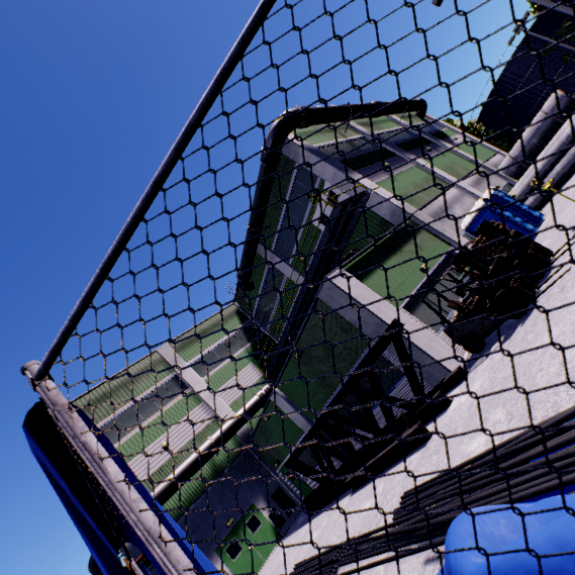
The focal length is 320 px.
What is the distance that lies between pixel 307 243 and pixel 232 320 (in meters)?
11.4

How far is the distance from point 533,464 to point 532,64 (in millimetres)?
56663

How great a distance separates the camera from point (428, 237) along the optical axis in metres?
15.4

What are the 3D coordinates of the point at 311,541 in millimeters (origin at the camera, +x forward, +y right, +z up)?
(861, 67, -676)

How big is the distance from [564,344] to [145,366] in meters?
24.8

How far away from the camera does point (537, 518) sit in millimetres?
2866

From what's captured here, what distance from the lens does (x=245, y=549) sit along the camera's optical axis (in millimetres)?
18252

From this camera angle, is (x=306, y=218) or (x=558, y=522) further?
(x=306, y=218)

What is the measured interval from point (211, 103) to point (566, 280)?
353 inches

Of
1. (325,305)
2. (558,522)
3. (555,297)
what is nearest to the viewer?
(558,522)

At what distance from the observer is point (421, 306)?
11789 millimetres

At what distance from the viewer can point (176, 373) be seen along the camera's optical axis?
964 inches

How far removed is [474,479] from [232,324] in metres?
25.5

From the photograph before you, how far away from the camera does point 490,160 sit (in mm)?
29325

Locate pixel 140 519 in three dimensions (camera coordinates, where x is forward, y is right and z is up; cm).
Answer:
(106, -47, -74)

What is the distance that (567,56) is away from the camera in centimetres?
3866

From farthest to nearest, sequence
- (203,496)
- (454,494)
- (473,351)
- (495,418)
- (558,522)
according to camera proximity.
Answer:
(203,496), (473,351), (495,418), (454,494), (558,522)

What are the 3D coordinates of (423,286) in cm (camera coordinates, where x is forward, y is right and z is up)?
(1272, 548, 5)

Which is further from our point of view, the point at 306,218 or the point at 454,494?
the point at 306,218

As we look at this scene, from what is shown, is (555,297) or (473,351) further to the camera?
(473,351)

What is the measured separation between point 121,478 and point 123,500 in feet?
0.23

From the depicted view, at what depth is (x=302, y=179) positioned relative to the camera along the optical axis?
20009 mm

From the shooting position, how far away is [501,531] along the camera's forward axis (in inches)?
116
